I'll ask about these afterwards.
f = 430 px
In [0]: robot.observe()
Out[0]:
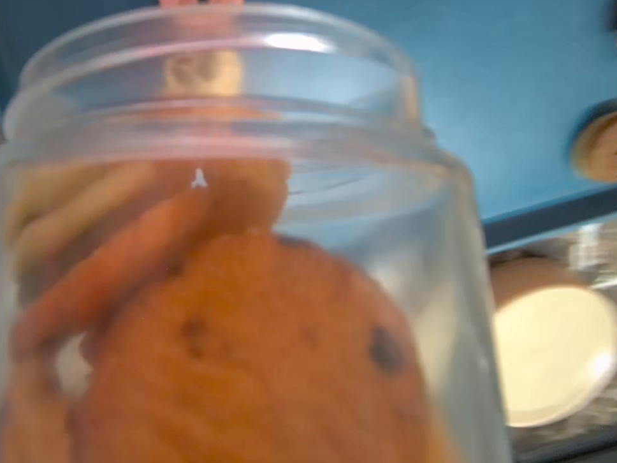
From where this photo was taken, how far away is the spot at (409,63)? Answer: I'd estimate 0.180 m.
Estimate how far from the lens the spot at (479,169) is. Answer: The spot at (479,169) sits about 0.215 m away.
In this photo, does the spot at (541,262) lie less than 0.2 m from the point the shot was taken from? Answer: No
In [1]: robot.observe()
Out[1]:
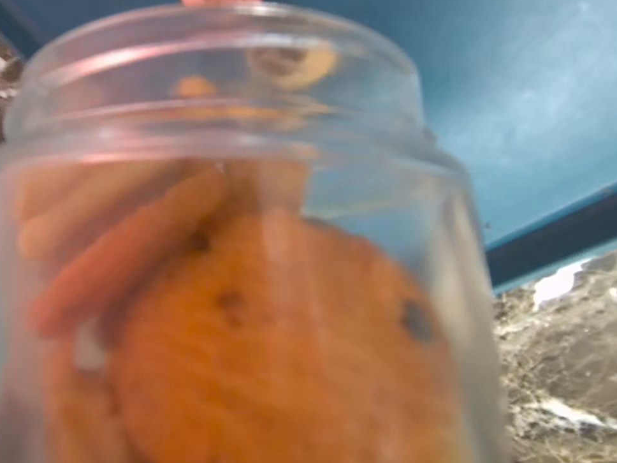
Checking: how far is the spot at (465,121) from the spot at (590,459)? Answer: They're about 0.151 m apart.
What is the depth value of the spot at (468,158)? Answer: It's 0.148 m away.
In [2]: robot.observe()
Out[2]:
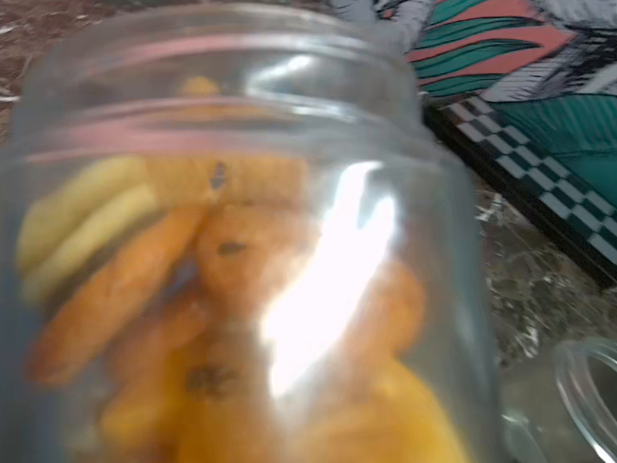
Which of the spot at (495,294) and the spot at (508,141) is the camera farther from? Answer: The spot at (508,141), it's more distant.
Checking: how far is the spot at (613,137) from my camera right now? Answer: Maybe 0.674 m.
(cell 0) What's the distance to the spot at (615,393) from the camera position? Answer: Roughly 0.309 m from the viewpoint.
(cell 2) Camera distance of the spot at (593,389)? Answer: It's about 0.313 m away.
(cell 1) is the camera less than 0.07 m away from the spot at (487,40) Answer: No
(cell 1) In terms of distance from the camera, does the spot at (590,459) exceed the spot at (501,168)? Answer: Yes
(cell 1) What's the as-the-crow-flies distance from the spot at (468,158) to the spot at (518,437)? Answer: Somewhere around 0.130 m.
